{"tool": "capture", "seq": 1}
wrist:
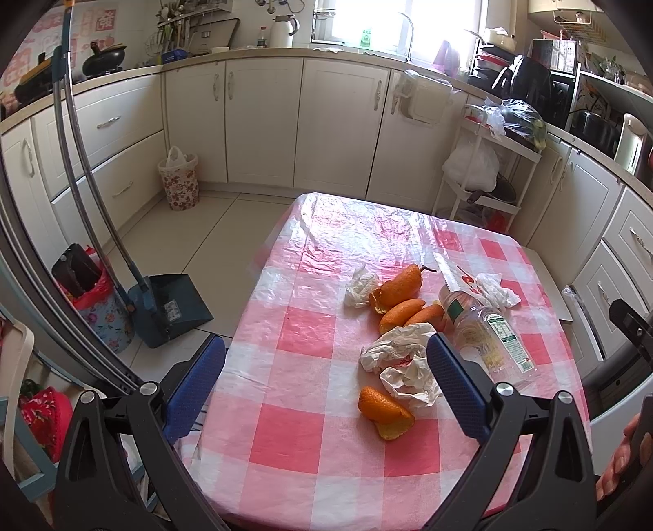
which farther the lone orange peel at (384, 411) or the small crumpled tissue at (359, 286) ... the small crumpled tissue
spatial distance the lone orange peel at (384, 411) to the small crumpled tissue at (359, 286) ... 14.7 centimetres
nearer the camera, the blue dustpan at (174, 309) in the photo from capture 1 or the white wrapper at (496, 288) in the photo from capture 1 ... the white wrapper
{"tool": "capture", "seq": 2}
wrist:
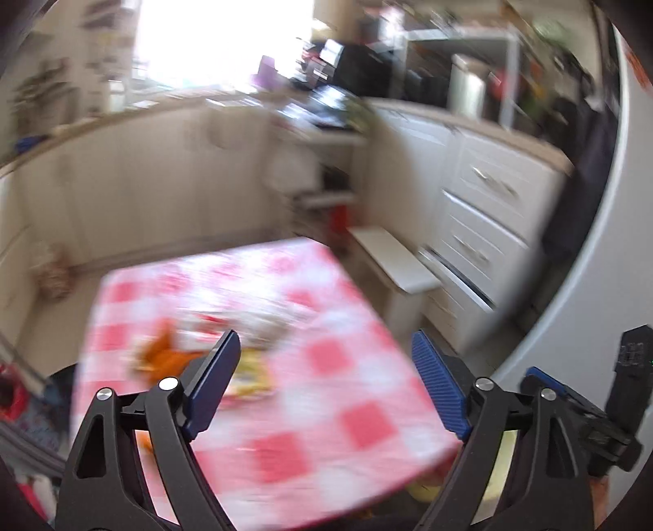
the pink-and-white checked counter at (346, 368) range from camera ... 31.9 centimetres
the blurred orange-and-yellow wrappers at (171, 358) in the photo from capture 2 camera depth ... 27.1 centimetres
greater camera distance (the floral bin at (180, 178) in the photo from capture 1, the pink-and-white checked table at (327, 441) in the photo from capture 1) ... the floral bin
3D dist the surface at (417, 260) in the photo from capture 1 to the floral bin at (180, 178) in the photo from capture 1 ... 114.4 centimetres
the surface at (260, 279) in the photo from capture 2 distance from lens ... 45.0 centimetres
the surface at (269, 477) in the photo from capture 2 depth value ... 18.8 centimetres
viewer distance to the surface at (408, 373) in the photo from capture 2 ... 31.2 centimetres
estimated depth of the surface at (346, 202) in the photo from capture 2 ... 111.6 centimetres
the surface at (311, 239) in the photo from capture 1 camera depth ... 36.7 centimetres
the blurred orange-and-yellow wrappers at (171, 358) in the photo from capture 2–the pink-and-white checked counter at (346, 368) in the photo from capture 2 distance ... 23.7 centimetres
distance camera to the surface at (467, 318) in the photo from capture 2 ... 68.4 centimetres
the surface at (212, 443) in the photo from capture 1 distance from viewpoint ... 15.1 centimetres
